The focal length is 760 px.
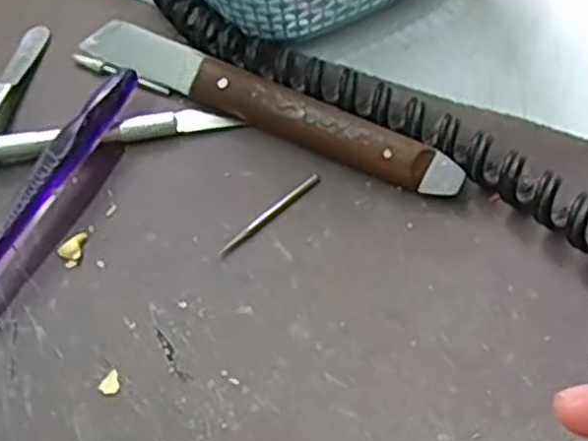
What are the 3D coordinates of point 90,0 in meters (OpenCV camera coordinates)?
(-0.083, -0.089, 0.311)

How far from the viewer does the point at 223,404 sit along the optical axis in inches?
8.57

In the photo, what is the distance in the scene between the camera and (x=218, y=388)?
0.722ft

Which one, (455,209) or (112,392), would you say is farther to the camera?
(455,209)

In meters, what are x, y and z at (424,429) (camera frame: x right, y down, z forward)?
(0.037, 0.059, 0.210)

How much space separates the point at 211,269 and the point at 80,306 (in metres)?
0.042

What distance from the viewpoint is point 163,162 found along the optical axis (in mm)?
266

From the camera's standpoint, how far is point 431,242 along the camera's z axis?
0.242 meters

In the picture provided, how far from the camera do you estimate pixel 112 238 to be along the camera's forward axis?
0.251 m

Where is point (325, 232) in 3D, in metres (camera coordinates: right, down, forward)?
(0.010, 0.004, 0.247)

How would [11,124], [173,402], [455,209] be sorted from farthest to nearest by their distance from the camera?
[11,124], [455,209], [173,402]

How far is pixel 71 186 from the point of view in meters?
0.264

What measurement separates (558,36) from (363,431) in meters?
0.173

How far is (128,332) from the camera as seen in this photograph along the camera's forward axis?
0.762 feet

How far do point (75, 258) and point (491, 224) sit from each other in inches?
5.33

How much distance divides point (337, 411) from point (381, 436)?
0.047 ft

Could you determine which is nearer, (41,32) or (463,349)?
(463,349)

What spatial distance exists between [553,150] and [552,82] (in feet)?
0.138

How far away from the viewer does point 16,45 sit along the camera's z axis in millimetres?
299

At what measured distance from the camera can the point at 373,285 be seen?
0.235 m

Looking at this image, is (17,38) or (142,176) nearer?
(142,176)

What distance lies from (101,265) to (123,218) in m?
0.019

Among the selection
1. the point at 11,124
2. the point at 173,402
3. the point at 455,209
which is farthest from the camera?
the point at 11,124
